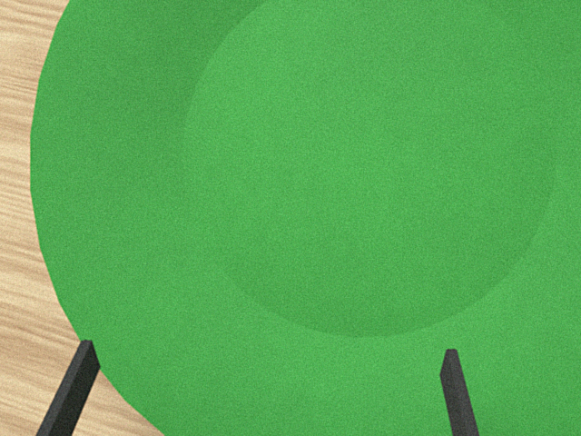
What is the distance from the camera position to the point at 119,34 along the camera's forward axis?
0.198m

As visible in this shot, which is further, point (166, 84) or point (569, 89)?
point (166, 84)

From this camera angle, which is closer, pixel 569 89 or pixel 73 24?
pixel 569 89

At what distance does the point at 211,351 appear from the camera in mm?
186

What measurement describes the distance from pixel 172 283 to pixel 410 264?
3.39 inches

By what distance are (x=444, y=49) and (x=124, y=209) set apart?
130mm

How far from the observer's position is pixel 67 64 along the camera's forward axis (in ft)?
0.643

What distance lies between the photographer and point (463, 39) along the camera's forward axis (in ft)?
0.607

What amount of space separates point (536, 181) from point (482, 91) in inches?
1.45

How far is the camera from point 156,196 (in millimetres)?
199

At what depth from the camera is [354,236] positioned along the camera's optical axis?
0.614 ft

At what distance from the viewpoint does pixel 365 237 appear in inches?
7.33

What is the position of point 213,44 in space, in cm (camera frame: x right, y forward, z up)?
(-2.9, 20.2, 6.6)

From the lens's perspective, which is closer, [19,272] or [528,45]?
[528,45]

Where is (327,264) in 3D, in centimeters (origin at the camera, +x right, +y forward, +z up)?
(1.3, 18.8, -1.7)

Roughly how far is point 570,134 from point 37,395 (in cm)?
22.0

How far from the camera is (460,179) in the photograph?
18.1cm
